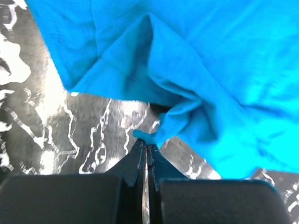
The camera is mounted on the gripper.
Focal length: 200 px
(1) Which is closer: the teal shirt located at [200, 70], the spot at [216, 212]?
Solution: the spot at [216, 212]
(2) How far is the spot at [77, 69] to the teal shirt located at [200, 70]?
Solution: 10.0 centimetres
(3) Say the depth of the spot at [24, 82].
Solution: 16.0 centimetres
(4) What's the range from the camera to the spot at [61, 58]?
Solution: 15.4 centimetres
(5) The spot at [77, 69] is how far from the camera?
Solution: 15.9 centimetres
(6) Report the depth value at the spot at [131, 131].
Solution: 20.1 centimetres
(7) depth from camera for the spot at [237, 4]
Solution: 15.9 centimetres
